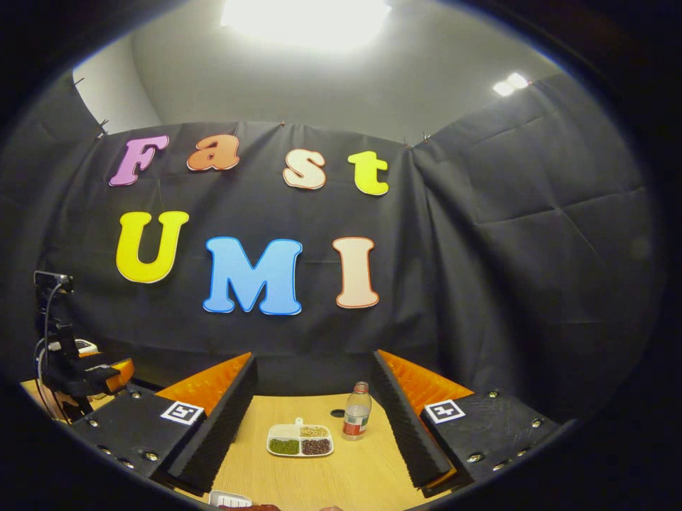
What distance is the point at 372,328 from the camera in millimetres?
800

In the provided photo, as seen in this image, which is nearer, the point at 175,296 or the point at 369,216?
the point at 175,296

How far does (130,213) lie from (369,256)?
1000 millimetres

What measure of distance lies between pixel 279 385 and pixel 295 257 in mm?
520

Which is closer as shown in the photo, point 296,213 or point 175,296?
point 175,296

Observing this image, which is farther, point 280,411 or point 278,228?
point 278,228

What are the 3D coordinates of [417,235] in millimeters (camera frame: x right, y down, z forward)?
(338, -101, 966)

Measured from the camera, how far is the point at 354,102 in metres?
1.517

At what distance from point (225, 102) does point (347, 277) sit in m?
1.961

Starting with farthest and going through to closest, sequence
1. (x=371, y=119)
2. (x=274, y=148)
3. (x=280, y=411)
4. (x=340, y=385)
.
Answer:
1. (x=371, y=119)
2. (x=274, y=148)
3. (x=340, y=385)
4. (x=280, y=411)

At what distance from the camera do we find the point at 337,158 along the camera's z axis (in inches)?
38.52

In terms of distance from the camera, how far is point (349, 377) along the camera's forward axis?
2.352 feet

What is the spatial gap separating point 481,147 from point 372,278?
817 mm

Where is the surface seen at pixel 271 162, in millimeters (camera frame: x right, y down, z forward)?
(-282, -449, 863)

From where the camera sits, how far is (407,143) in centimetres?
119.6

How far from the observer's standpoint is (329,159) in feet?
3.157

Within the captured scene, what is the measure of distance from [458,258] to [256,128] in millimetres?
1133

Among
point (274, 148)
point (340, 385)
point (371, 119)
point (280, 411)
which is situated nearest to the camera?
point (280, 411)

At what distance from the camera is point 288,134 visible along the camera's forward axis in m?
0.941

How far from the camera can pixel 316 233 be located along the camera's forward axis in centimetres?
83.8

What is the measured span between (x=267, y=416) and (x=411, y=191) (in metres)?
1.165

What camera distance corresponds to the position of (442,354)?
782mm

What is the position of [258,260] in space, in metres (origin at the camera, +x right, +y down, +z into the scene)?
(-0.279, 0.017, 0.745)
